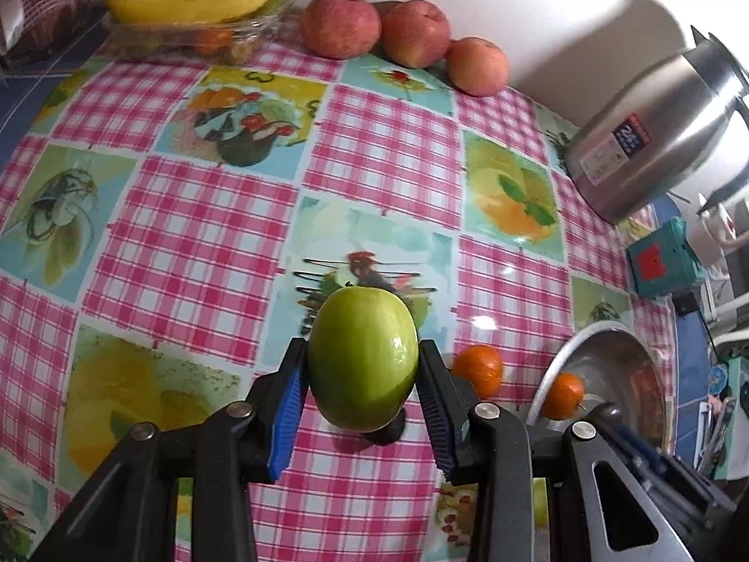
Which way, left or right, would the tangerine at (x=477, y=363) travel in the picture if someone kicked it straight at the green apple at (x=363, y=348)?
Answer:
Left.
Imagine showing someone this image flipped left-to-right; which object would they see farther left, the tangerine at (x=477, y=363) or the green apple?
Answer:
The tangerine.
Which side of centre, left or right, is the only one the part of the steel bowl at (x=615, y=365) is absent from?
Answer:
Left.
